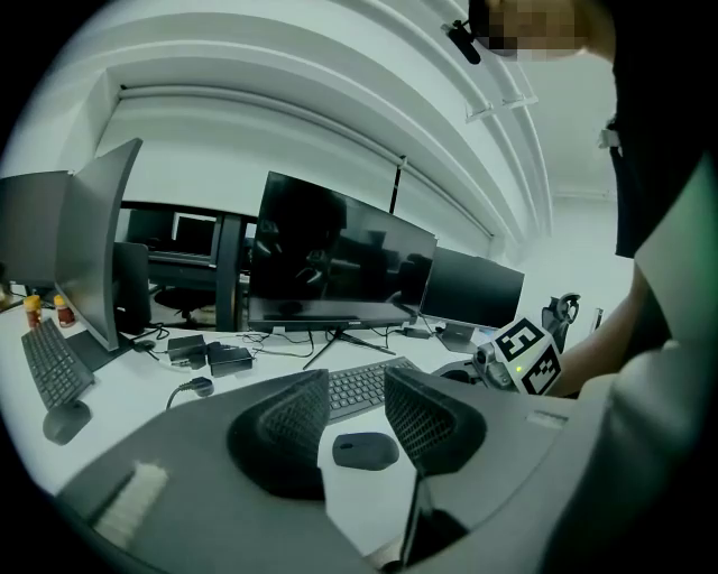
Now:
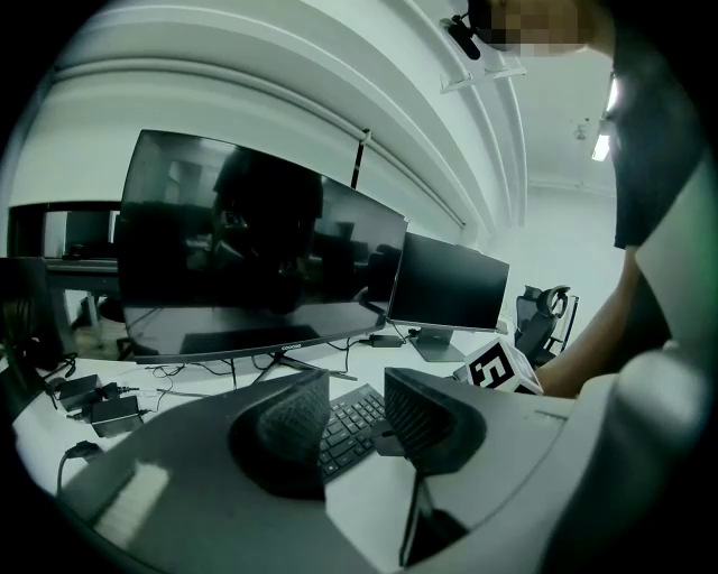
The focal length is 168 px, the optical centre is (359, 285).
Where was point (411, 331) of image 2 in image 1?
[437, 328]
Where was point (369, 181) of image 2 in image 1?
[406, 200]
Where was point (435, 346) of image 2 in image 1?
[458, 341]
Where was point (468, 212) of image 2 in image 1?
[496, 225]
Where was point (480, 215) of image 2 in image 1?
[509, 228]
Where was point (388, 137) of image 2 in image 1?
[422, 162]
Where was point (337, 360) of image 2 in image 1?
[379, 341]
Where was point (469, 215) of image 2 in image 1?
[497, 228]
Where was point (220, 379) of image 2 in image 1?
[299, 346]
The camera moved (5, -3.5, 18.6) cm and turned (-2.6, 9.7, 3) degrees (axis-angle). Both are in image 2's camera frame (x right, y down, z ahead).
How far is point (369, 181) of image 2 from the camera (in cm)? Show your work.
Same point in image 1: (406, 200)
Lens distortion: too large to triangulate
Depth by eye ≈ 89.1 cm
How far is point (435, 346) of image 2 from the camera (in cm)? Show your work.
Same point in image 1: (458, 341)
Lens distortion: too large to triangulate
Depth by eye ≈ 67.4 cm
